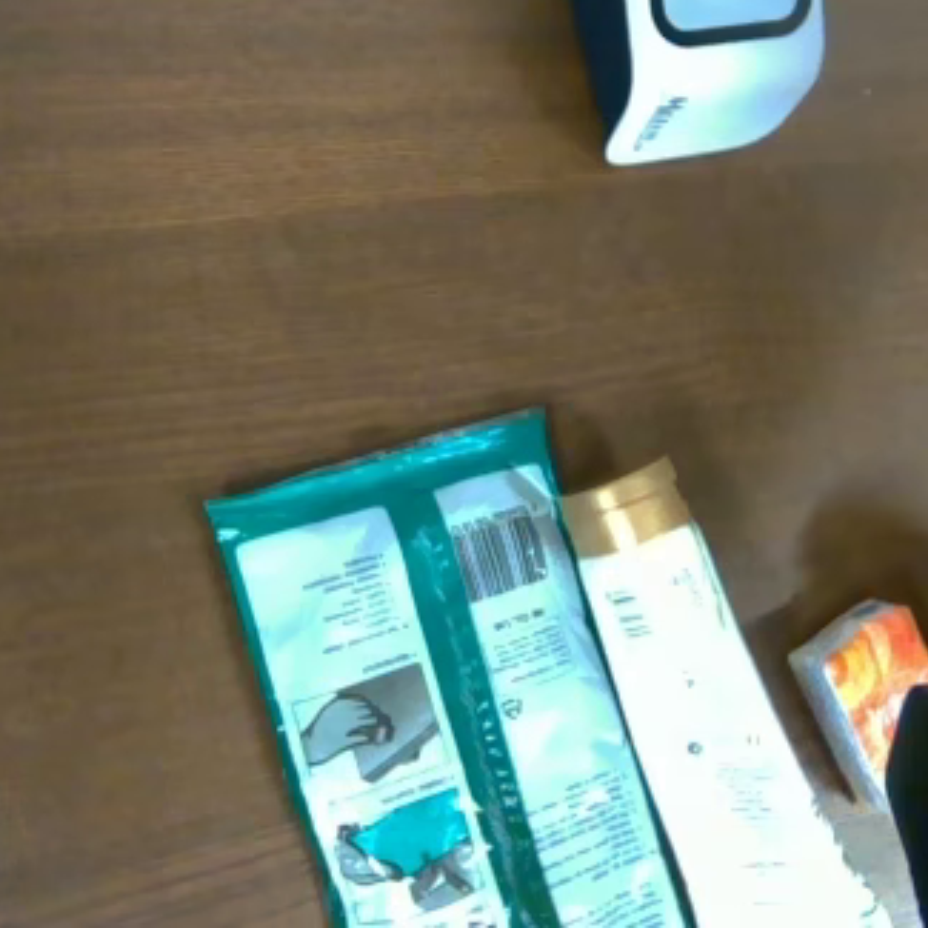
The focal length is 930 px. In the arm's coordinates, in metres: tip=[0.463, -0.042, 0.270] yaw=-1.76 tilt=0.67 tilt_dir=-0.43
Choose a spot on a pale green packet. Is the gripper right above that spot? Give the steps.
Pale green packet: at (409, 595)
Where the gripper would land: (303, 631)
Gap right in the image ~ 0.040 m
Gap up in the image ~ 0.014 m
Image right, in the arm's axes = (cos(yaw), sin(yaw)) = (cos(-1.76), sin(-1.76)) = (-0.188, -0.982)
Image up, in the arm's axes = (-sin(yaw), cos(yaw)) = (0.982, -0.188)
Move = gap right * image right + gap up * image up = 0.040 * (-0.188, -0.982) + 0.014 * (0.982, -0.188) = (0.006, -0.042) m
New position = tip + move = (0.463, -0.042) + (0.006, -0.042) = (0.469, -0.084) m
Length of the move = sqrt(0.006**2 + (-0.042)**2) = 0.042 m
Lined up (within 0.02 m)? 0.042 >= 0.02, so no
